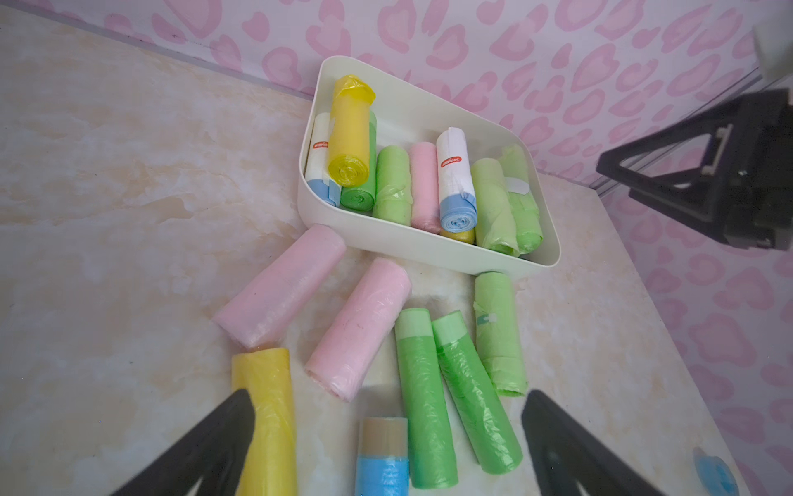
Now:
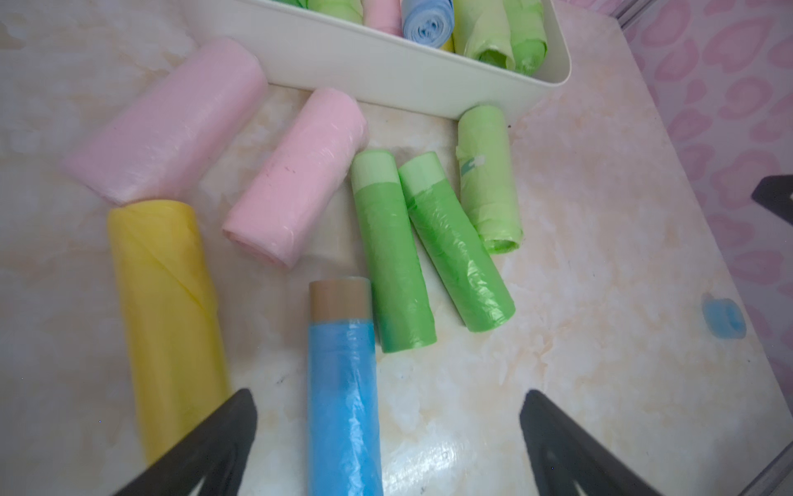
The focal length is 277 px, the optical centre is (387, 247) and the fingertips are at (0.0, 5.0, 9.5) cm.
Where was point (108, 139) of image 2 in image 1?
[249, 301]
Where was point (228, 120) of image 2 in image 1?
[318, 282]
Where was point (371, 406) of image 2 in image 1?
out of view
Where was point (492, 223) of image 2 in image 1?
[502, 374]
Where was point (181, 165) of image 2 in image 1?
[287, 318]
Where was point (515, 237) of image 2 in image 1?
[521, 388]
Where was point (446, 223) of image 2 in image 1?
[467, 372]
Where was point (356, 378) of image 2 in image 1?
out of view
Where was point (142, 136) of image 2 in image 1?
[269, 299]
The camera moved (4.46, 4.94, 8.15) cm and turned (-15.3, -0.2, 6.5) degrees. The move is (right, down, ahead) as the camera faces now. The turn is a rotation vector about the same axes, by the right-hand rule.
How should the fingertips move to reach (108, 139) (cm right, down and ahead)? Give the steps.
Same point in image 1: (249, 301)
Lens distortion: small
Corrected for the turn = (249, 301) rotated by (15.3, 0.2, -6.5) degrees = (256, 241)
Parallax in x = 256 - 108 = 148 px
Pixels from centre = 256 - 387 = -131 px
Depth = (focal length * move right - pixels from centre * move ahead) / parallax = (277 * 4.46 - (-131) * 8.15) / 148 = (1235.42 - (-1067.65)) / 148 = 2303.07 / 148 = 15.6 cm
Right of the camera ≈ -15.7 cm
Down from the camera ≈ -5.7 cm
From the fingertips = (right, down, depth) - fingertips = (-15.7, -5.7, 15.6) - (0.0, 5.0, 9.5) = (-15.7, -10.7, 6.1) cm
Would the fingertips close on that exact spot? no
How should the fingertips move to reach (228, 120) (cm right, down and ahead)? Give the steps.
Same point in image 1: (318, 282)
Lens distortion: small, but non-square pixels can throw off triangulation
Depth ≈ 19.4 cm
Right of the camera ≈ -11.2 cm
Down from the camera ≈ -8.3 cm
From the fingertips = (right, down, depth) - fingertips = (-11.2, -8.3, 19.4) - (0.0, 5.0, 9.5) = (-11.2, -13.3, 9.9) cm
Would the fingertips close on that exact spot? no
